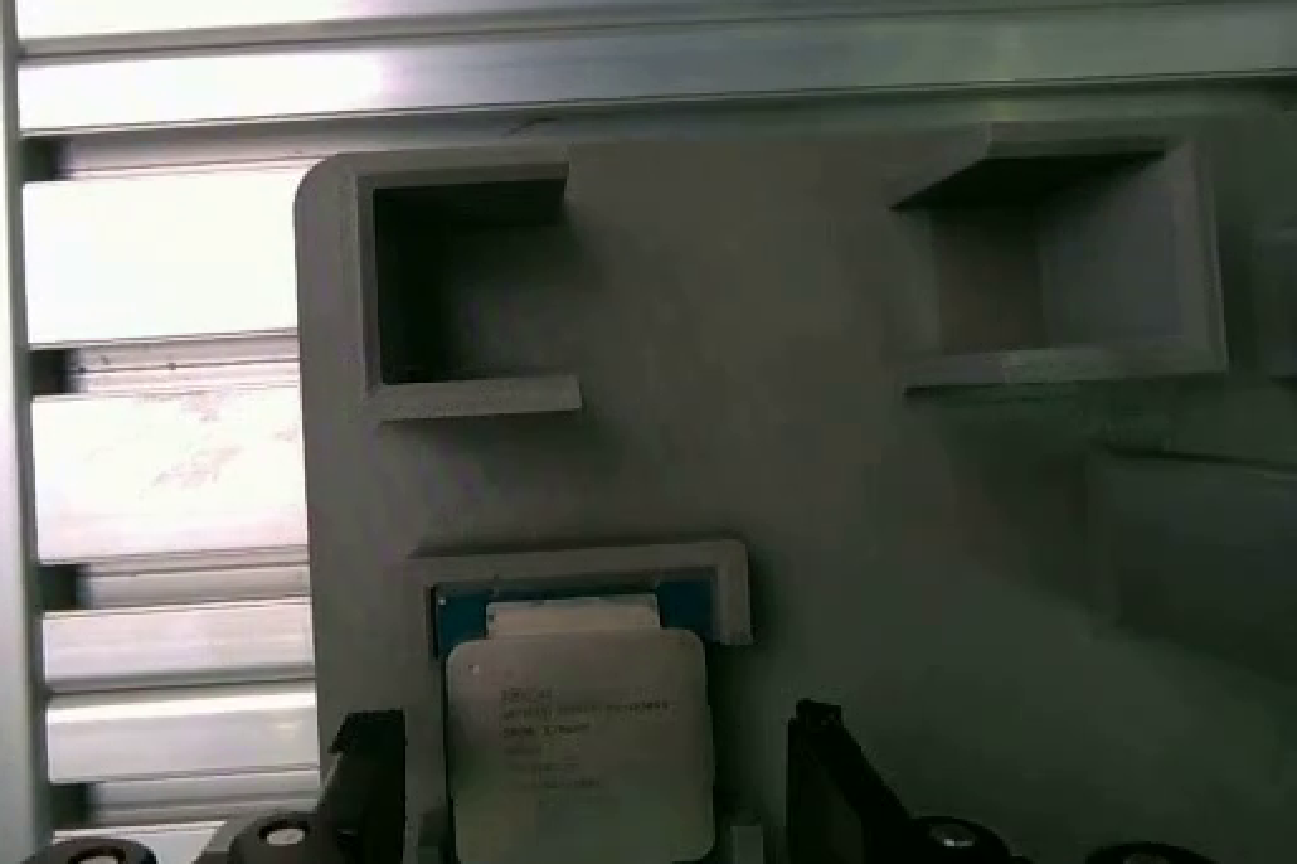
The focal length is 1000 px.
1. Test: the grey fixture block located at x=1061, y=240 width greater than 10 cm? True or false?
false
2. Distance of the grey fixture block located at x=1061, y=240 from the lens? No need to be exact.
about 17 cm
